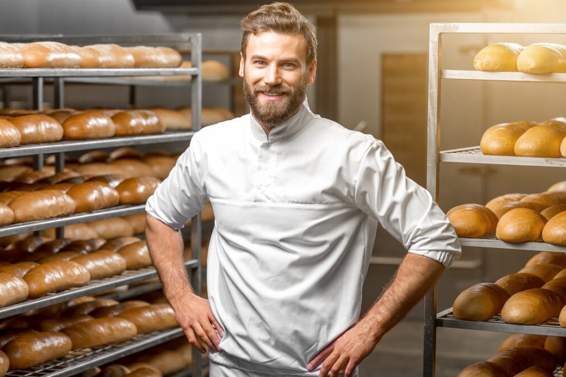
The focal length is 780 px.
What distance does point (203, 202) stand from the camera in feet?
8.01

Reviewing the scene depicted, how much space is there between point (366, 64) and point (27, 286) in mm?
3462

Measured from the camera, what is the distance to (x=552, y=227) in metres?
2.27

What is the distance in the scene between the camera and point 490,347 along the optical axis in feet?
15.8

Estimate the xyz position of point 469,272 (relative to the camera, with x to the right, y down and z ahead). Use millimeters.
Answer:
(1324, 597, 5538)

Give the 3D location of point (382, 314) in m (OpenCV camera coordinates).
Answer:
(0.25, 0.32, 1.98)

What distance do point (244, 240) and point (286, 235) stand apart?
0.13m

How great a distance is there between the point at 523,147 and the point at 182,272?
1087mm

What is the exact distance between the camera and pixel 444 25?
7.52 ft

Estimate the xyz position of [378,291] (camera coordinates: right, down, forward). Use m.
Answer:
(0.69, 0.75, 5.65)

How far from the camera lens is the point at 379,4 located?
16.6ft

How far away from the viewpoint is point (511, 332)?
90.7 inches

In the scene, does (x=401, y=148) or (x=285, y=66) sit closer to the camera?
(x=285, y=66)

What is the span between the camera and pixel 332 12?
18.1ft

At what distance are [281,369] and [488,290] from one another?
0.76 meters

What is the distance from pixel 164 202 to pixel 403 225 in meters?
0.79

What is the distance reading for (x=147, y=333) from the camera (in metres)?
3.29

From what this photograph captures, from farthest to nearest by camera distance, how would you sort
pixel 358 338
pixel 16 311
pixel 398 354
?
1. pixel 398 354
2. pixel 16 311
3. pixel 358 338

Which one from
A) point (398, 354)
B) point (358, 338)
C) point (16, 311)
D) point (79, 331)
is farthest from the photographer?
point (398, 354)

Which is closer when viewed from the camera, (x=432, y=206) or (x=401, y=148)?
(x=432, y=206)

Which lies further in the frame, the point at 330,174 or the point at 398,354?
the point at 398,354

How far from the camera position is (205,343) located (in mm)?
2214

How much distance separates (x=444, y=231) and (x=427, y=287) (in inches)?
6.1
